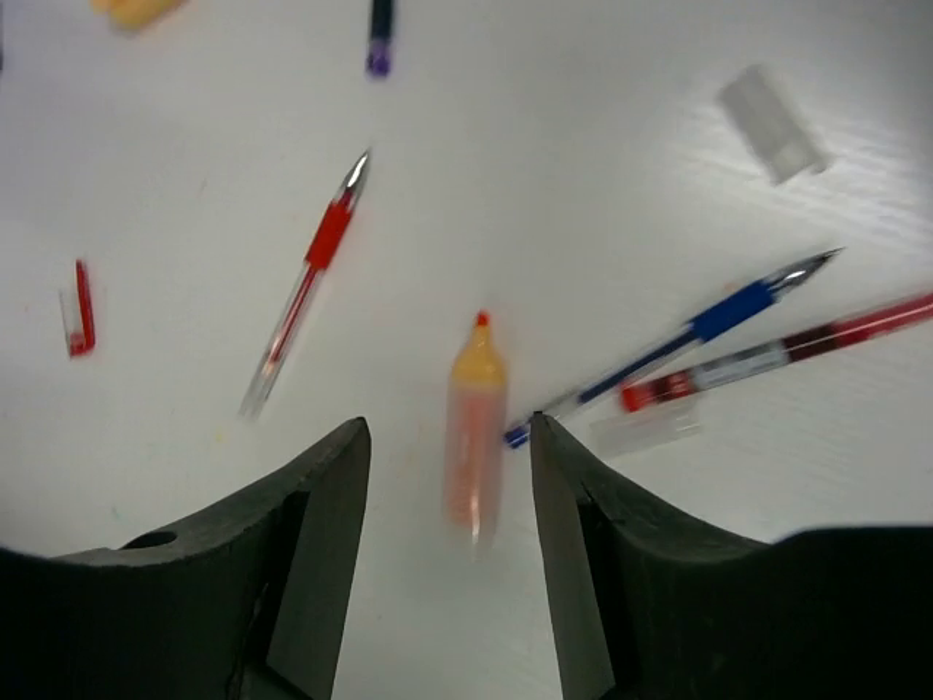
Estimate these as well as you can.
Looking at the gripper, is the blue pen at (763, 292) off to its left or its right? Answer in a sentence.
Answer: Compared with the jaws, the blue pen at (763, 292) is off to the right.
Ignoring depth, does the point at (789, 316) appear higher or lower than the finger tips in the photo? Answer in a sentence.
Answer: The point at (789, 316) is higher in the photo.
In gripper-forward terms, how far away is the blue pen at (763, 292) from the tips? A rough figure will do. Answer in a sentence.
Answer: Along the tool axis, the blue pen at (763, 292) sits beyond the tool tip by 6 centimeters.
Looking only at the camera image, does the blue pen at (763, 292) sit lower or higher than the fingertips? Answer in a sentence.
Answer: In the camera image, the blue pen at (763, 292) appears higher than the fingertips.
